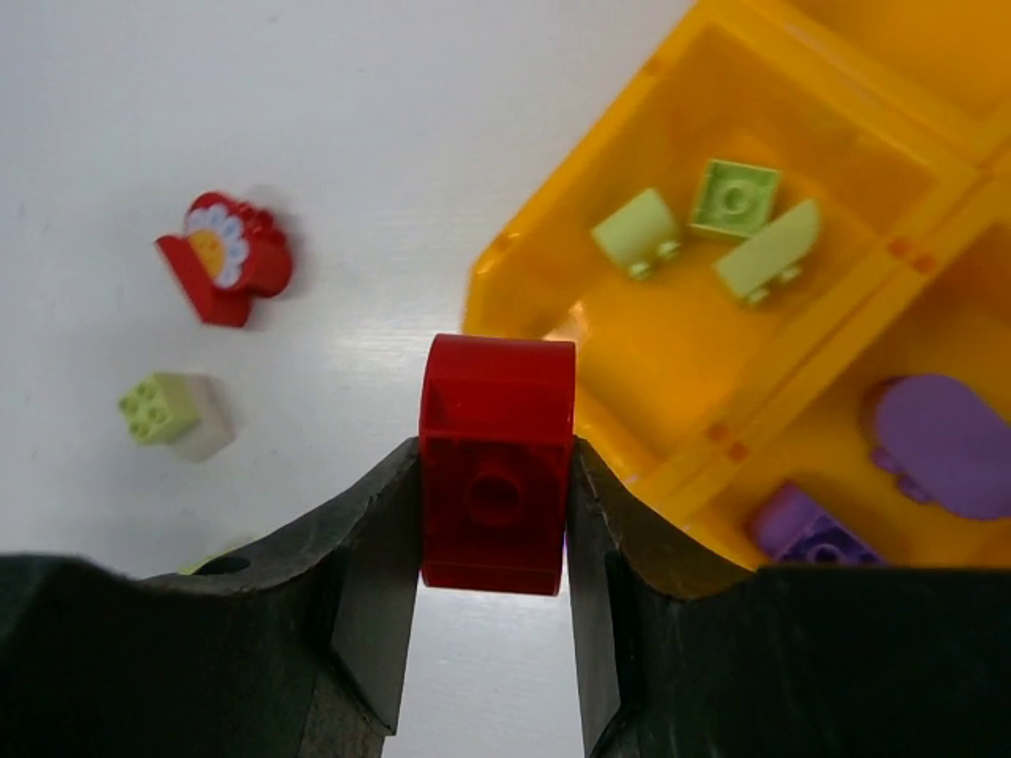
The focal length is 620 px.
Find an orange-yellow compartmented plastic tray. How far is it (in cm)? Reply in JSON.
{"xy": [683, 362], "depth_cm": 30.1}
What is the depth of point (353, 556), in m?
0.081
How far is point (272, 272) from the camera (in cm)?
35.8
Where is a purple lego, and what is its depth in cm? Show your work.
Position in the image: (942, 441)
Edges: (940, 375), (940, 504)
Span in the image = 504 − 375 = 129 px
Real span ≈ 5.1 cm
Distance from the camera = focal length × real span / span in the image = 620 × 5.1 / 129 = 24.5 cm
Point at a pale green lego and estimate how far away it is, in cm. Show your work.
Position in the image: (735, 198)
Edges: (725, 238), (743, 165)
Span in the image = √((743 − 725)² + (238 − 165)²) = 75 px
Real span ≈ 3.4 cm
Distance from the camera = focal length × real span / span in the image = 620 × 3.4 / 75 = 28.1 cm
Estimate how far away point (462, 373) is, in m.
0.139
